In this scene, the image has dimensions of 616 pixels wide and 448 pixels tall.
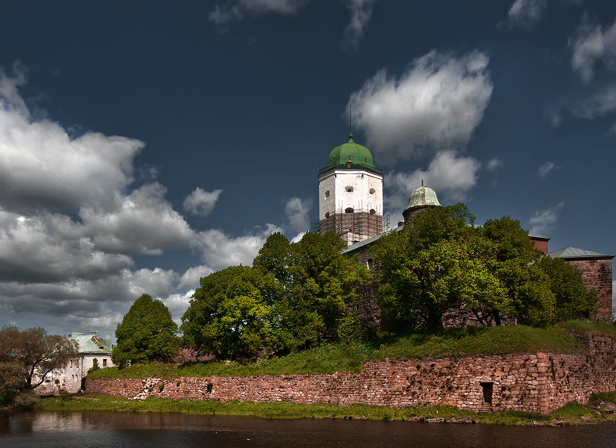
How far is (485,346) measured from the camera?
93.4 feet

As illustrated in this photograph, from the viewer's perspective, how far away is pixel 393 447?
20.3m

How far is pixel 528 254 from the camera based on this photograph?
3397 cm

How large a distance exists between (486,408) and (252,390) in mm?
17552

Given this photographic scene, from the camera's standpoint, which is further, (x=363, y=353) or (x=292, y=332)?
(x=292, y=332)

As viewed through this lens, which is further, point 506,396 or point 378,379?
point 378,379

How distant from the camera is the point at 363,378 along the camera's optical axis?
32.6 metres

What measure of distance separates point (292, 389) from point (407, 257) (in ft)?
39.8

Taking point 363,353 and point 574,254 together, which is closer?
point 363,353

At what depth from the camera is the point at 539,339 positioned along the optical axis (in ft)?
92.7

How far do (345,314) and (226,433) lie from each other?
1945 cm

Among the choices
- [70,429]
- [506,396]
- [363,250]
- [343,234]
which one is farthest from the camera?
[343,234]

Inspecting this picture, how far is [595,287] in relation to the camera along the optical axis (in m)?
44.7

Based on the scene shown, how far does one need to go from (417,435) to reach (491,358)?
738 cm

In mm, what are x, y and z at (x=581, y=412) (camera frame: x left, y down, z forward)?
(-14751, 10185, 26832)

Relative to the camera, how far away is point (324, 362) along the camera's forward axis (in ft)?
118

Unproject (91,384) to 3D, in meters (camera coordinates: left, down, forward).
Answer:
(22.07, 16.43, 53.80)

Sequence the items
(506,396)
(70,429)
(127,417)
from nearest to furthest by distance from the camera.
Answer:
(506,396), (70,429), (127,417)

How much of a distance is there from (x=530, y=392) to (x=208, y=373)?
84.3 ft

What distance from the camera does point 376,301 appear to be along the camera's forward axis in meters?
42.2

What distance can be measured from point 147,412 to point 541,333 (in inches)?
1176

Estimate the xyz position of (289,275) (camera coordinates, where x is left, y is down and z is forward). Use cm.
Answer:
(163, 469, 4625)

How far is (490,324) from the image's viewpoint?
32701 mm
